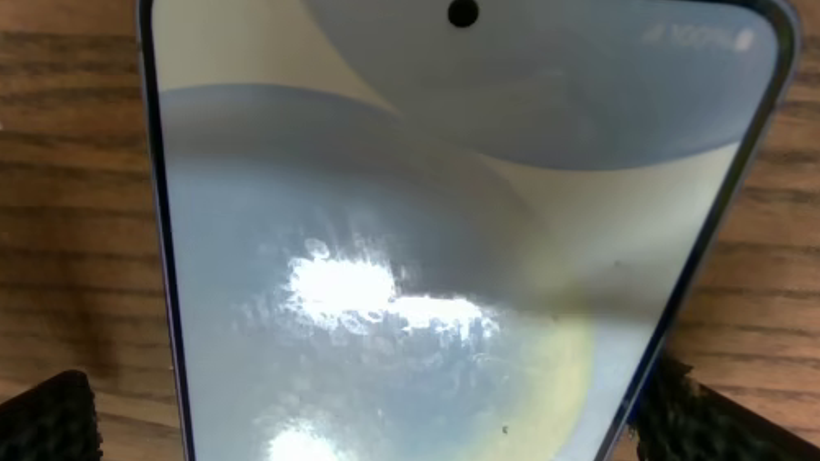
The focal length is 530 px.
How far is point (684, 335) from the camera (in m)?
0.089
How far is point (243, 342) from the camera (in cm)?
9.0
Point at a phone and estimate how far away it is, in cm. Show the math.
Position in the image: (455, 129)
Edge pixels: (159, 223), (717, 223)
Apparent size = 717 - 159 = 558 px
Real size ≈ 8.2 cm
Distance = focal length * real size / apparent size = 530 * 8.2 / 558 = 7.8 cm
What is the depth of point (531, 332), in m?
0.084
